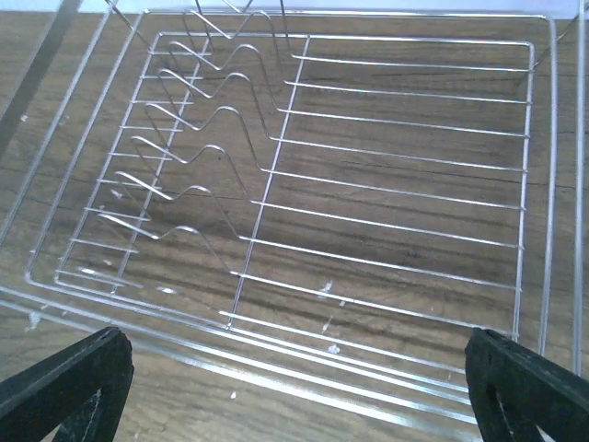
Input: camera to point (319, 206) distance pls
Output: About 31.6 cm.
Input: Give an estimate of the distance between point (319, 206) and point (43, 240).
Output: Somewhere around 28.5 cm.
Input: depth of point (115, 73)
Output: The camera is 39.5 cm from point (115, 73).
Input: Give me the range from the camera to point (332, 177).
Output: It's 32.2 cm away.
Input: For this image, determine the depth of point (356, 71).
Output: Approximately 35.4 cm.
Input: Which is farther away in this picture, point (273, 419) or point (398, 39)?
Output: The more distant is point (398, 39).
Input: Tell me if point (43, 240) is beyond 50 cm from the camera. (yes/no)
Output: No
